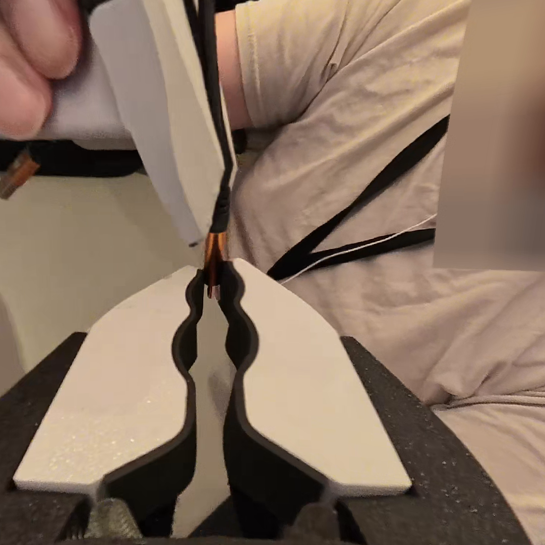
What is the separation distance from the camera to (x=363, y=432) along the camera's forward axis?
0.073 meters

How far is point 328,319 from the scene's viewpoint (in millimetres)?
372

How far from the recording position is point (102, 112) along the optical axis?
8.9 cm

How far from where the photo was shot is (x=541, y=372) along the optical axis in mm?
286

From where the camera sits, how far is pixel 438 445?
7.3cm

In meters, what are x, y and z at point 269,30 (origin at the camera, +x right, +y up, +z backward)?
(-0.007, 0.202, -0.351)

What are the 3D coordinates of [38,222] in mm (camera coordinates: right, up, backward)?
(-181, 38, -285)

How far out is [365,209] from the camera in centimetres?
36.3

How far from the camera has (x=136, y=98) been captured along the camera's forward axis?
8.3 centimetres

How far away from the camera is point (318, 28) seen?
348 millimetres

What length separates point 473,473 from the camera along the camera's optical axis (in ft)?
0.227
